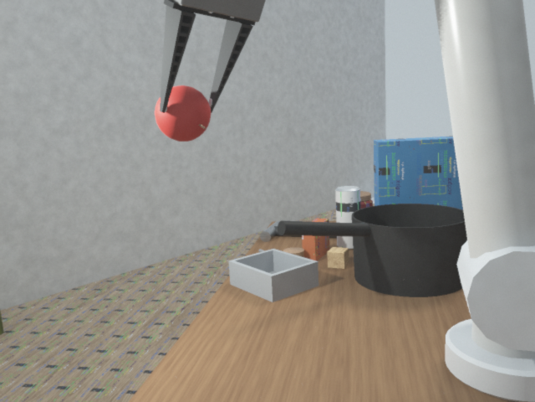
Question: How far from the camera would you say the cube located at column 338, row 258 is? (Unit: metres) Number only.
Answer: 0.94

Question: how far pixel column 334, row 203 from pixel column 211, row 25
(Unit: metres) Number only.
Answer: 2.32

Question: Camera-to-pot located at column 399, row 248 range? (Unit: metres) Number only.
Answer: 0.78

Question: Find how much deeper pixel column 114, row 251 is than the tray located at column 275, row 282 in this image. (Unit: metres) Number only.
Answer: 2.64

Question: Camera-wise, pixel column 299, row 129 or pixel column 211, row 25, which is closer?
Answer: pixel column 211, row 25

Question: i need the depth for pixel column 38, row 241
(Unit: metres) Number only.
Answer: 3.05

